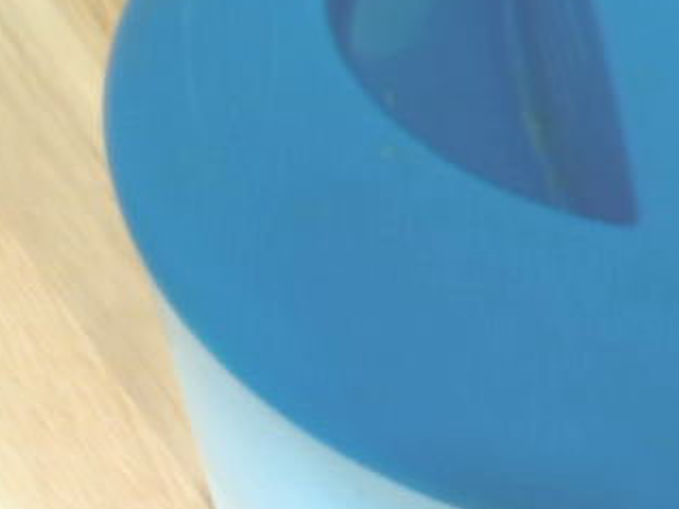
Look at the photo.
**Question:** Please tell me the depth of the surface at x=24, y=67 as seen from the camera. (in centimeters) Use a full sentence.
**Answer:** The surface at x=24, y=67 appears at a camera distance of 40.9 centimeters.

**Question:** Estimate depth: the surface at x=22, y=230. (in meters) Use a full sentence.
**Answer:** The distance between the lens and the surface at x=22, y=230 is 0.402 meters.

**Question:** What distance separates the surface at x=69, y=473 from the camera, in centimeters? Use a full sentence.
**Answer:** The range from the camera to the surface at x=69, y=473 is 39.1 centimeters.

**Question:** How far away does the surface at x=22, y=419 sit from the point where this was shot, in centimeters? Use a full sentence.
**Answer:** The estimated depth of the surface at x=22, y=419 from the camera is 39.3 centimeters.

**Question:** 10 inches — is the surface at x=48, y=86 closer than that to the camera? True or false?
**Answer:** False

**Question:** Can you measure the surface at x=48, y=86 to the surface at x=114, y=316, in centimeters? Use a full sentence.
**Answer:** The distance of the surface at x=48, y=86 from the surface at x=114, y=316 is about 7.5 centimeters.

